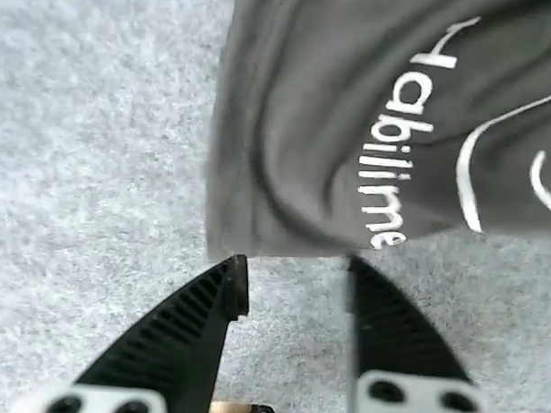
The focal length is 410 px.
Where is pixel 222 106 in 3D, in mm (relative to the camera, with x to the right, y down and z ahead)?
(-19, -35, 143)

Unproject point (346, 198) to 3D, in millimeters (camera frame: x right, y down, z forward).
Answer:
(27, -3, 155)

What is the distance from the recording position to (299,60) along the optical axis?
0.440 ft

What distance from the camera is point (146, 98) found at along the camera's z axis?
0.14m

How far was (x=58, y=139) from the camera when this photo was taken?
0.15 m

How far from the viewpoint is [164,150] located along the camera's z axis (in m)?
0.15

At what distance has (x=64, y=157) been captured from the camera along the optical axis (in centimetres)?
15.3

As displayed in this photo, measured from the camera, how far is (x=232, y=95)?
5.51 inches

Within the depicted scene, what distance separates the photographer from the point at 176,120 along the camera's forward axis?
0.15 metres

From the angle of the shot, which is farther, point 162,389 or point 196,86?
point 196,86

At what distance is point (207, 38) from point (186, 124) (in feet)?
0.10

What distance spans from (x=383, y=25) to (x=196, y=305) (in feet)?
0.34

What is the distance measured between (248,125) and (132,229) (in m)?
0.07

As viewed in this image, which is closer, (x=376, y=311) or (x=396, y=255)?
(x=376, y=311)

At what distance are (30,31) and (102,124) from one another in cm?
3.6

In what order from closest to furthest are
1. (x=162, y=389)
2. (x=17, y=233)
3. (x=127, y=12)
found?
1. (x=162, y=389)
2. (x=127, y=12)
3. (x=17, y=233)

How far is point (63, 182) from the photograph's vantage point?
0.519 feet

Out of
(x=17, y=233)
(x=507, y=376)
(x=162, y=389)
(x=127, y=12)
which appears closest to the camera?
(x=162, y=389)

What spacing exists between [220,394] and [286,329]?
59mm

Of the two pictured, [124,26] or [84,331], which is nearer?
[124,26]

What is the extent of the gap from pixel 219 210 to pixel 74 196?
58mm

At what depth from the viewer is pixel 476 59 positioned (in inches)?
5.33

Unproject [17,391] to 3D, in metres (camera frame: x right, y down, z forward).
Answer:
(-0.140, 0.101, 0.219)
